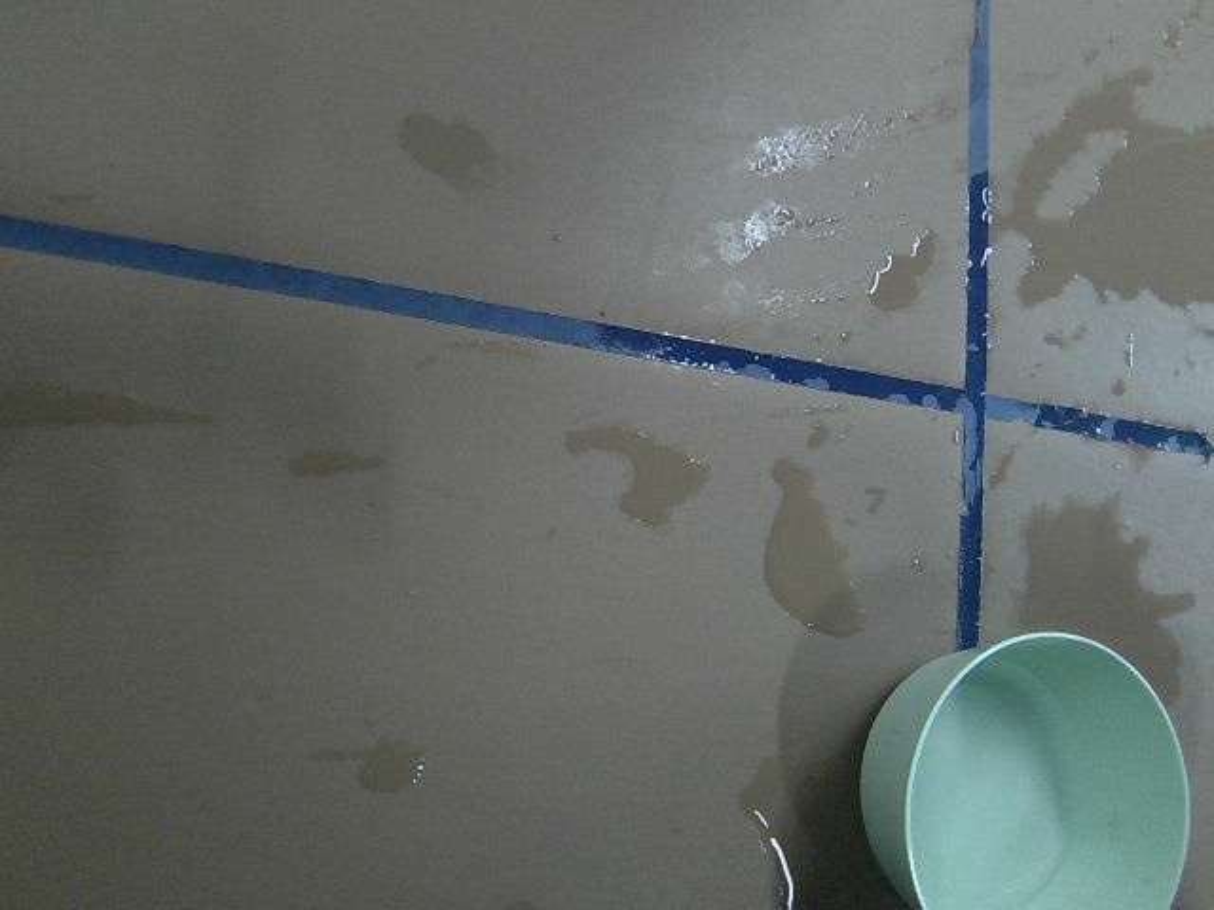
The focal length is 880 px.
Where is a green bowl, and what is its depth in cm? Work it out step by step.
Location: (1027, 785)
Edge pixels: (862, 771), (1184, 771)
Apparent size = 1184 - 862 = 322 px
Actual size ≈ 11.9 cm
Depth = focal length × actual size / apparent size = 880 × 11.9 / 322 = 32.5 cm
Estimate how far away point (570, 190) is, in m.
0.314
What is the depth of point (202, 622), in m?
0.265
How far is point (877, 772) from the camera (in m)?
0.309
